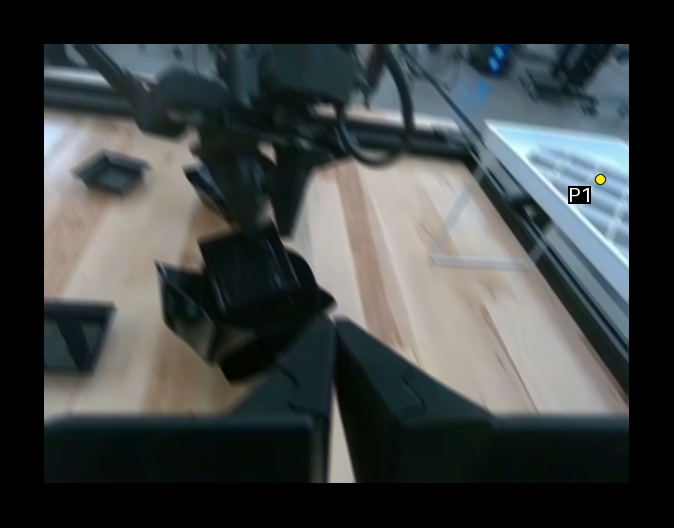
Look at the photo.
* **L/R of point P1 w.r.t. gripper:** Right
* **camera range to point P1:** 31.5 centimeters
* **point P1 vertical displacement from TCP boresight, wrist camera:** Up by 0.9 centimeters
